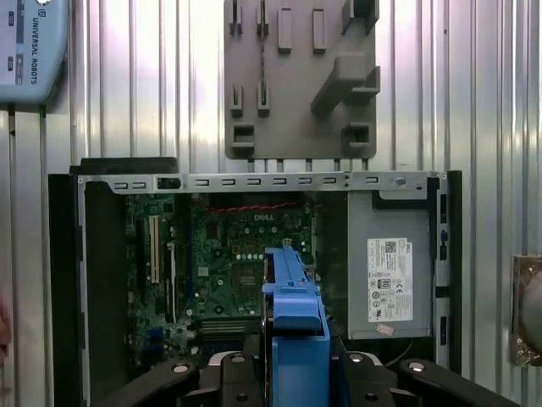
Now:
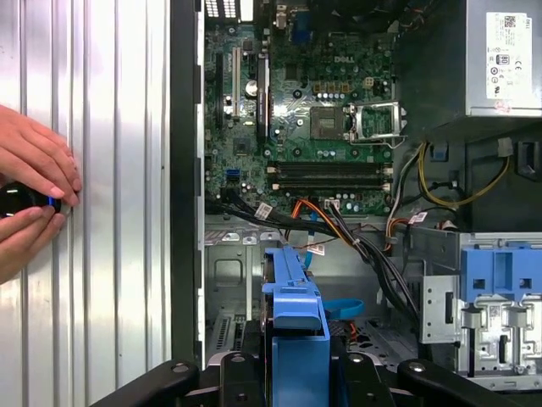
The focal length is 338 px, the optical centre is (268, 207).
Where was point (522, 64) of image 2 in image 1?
[403, 287]
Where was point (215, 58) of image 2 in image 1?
[136, 221]
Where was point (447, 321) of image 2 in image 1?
out of view
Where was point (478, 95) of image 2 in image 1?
[360, 319]
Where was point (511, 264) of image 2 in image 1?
out of view
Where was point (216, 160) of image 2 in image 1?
[140, 320]
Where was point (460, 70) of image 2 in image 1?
[345, 290]
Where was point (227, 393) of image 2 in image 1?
on the gripper
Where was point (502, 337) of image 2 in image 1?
out of view
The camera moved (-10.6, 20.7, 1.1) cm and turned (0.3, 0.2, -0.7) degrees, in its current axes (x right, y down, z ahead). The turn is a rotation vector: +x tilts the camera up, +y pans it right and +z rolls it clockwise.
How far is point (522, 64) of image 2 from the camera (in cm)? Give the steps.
Same point in image 1: (403, 287)
Lens distortion: small
Without the rotation = (403, 287) rotated by (-0.3, -0.2, 0.7) degrees = (401, 290)
Shift in y = 290 - 64 = 226 px
Pixels from centre = 290 - 207 = 83 px
Depth = (focal length * move down - pixels from centre * move ahead) / shift = (338 * 20.7 - 83 * 1.1) / 226 = (6996.6 - 91.3) / 226 = 6905.3 / 226 = 30.6 cm
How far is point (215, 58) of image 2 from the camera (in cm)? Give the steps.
Same point in image 1: (136, 221)
Lens distortion: small
Without the rotation = (136, 221) rotated by (-0.3, -0.2, 0.7) degrees = (134, 221)
Shift in y = 221 - 58 = 163 px
Pixels from centre = 221 - 207 = 14 px
Depth = (focal length * move down - pixels from centre * move ahead) / shift = (338 * 20.7 - 14 * 1.1) / 163 = (6996.6 - 15.4) / 163 = 6981.2 / 163 = 42.8 cm
